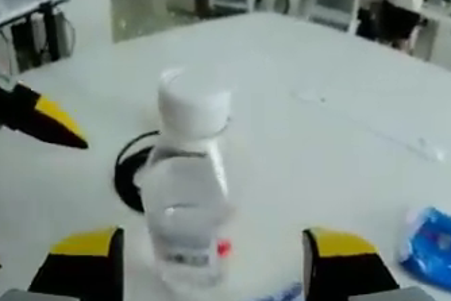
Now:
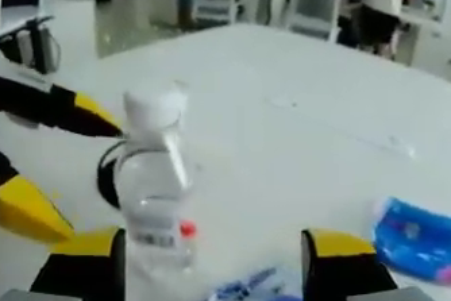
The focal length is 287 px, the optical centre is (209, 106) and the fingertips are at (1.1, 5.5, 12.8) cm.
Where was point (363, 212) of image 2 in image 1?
[396, 221]
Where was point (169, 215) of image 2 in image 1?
[201, 227]
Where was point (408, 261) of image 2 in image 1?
[440, 273]
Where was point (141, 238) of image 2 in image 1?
[170, 258]
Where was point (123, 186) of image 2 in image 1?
[147, 191]
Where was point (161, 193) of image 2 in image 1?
[190, 201]
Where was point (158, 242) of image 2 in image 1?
[190, 259]
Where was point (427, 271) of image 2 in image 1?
out of view
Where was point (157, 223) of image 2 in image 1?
[189, 238]
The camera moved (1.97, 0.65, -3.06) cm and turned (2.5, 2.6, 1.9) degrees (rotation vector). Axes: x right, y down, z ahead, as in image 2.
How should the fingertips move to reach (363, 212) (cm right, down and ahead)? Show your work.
Match in image 1: (396, 221)
Lens distortion: too large to triangulate
Depth by eye ~ 28.7 cm
Right of the camera ~ 18.2 cm
Down from the camera ~ 12.5 cm
Offset = (right, down, depth) - fingertips = (18.2, 12.5, 28.7) - (1.1, 5.5, 12.8) = (17.1, 7.0, 15.9) cm
Between the fingers? no
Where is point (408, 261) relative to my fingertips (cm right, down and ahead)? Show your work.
Match in image 1: (440, 273)
Lens distortion: too large to triangulate
Depth by eye ~ 20.8 cm
Right of the camera ~ 20.2 cm
Down from the camera ~ 15.8 cm
Offset = (right, down, depth) - fingertips = (20.2, 15.8, 20.8) - (1.1, 5.5, 12.8) = (19.1, 10.3, 8.0) cm
Between the fingers? no
